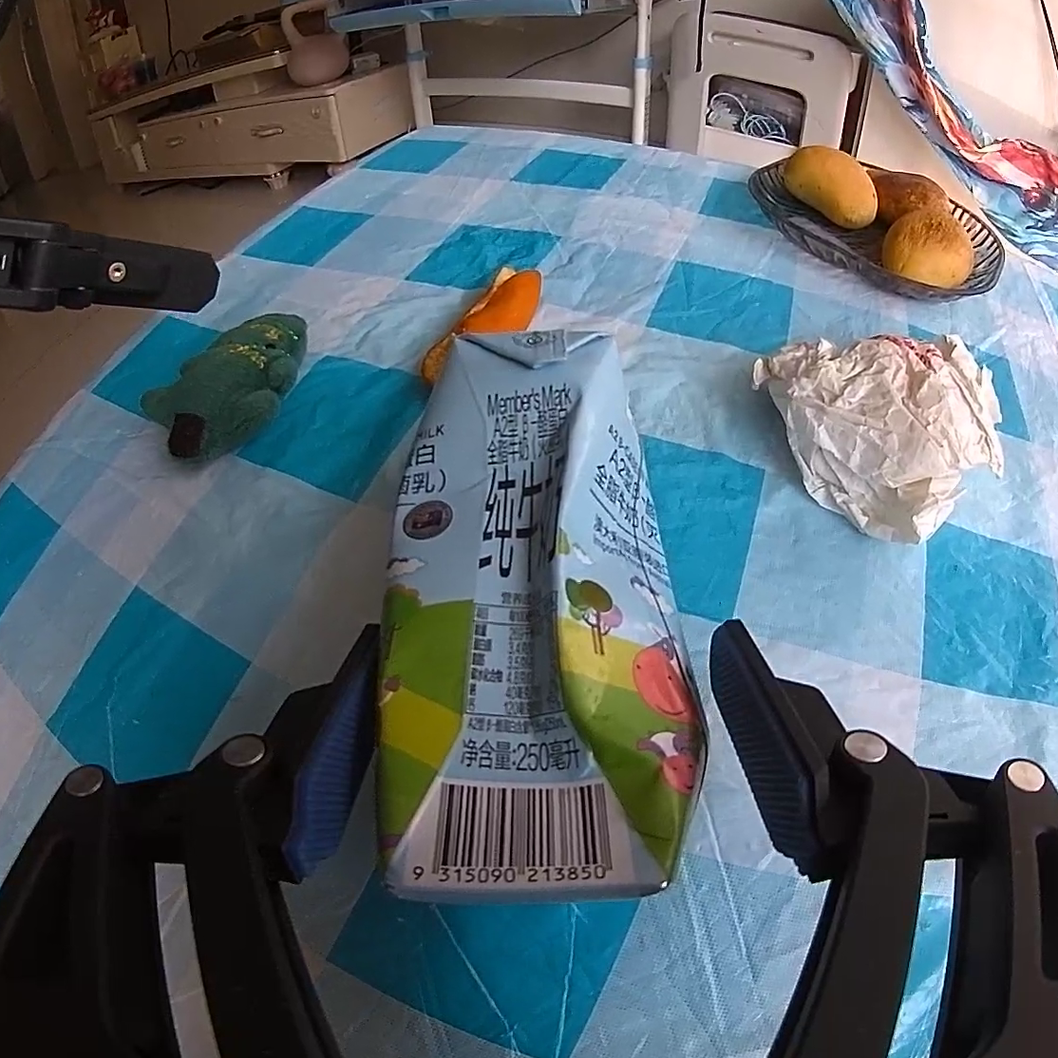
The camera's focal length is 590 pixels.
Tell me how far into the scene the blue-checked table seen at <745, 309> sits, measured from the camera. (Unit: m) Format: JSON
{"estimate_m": 0.225}
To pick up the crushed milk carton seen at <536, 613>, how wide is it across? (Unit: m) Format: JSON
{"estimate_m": 0.053}
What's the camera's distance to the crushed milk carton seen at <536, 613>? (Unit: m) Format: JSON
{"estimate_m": 0.101}
